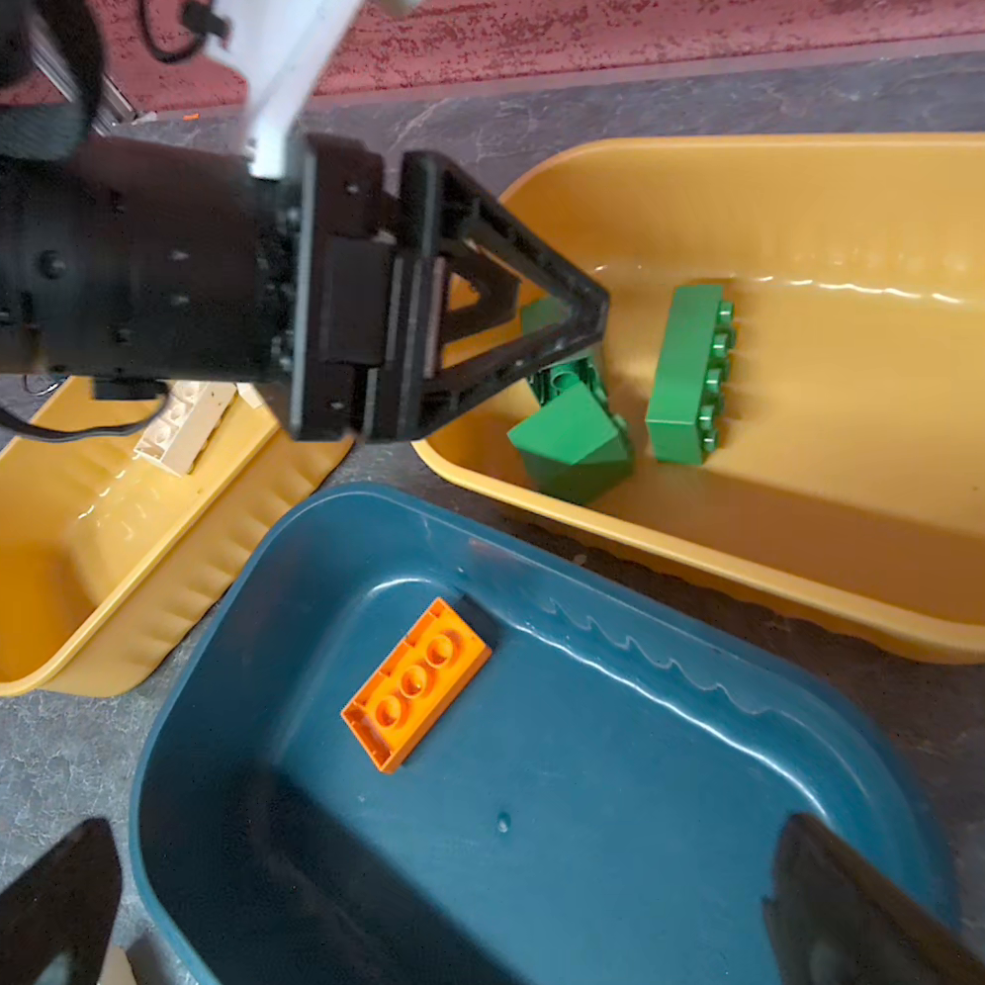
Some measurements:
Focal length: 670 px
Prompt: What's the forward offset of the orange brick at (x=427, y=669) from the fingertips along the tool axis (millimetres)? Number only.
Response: 160

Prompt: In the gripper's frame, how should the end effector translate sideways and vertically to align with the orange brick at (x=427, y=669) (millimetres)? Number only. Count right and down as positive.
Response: [-4, 104]

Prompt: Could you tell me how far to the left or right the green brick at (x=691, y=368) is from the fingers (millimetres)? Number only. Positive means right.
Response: 102

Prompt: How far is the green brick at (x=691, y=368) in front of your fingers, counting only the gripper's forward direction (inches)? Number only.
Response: 7.7

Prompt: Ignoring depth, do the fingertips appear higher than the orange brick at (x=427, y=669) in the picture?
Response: no

